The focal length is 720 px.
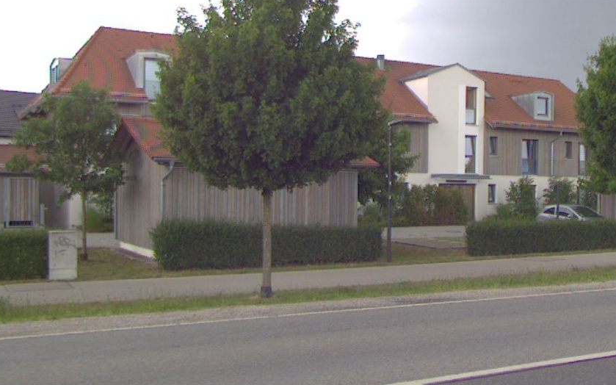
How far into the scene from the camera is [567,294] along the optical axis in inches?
425

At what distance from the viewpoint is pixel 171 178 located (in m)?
20.3

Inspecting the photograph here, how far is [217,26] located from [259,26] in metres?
1.03

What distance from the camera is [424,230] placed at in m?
31.5

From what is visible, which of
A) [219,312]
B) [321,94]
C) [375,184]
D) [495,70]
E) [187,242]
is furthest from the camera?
[495,70]

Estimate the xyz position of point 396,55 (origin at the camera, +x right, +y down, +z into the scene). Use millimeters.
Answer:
(5976, -8765, 47929)

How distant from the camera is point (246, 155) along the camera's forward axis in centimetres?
1324

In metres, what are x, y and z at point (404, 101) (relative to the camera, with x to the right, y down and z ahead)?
(5.71, -5.14, 42.19)

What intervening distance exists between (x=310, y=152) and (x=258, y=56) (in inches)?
72.7

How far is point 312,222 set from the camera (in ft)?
69.7

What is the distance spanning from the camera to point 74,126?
21.5 metres

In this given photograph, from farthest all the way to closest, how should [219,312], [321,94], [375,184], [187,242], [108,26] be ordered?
[108,26]
[375,184]
[187,242]
[321,94]
[219,312]

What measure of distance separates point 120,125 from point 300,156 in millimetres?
11256

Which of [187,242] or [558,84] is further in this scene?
[558,84]

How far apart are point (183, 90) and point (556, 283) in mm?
7344

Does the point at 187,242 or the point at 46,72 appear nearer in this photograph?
the point at 187,242

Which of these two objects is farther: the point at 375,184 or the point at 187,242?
the point at 375,184

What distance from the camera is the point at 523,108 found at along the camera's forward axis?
4707 cm

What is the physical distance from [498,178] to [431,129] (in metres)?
6.06

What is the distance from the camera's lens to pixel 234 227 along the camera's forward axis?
20.0 metres

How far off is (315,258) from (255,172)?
813cm

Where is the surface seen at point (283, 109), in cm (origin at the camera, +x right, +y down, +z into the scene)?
(-40, -139, 1255)

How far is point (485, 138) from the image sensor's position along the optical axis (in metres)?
45.0
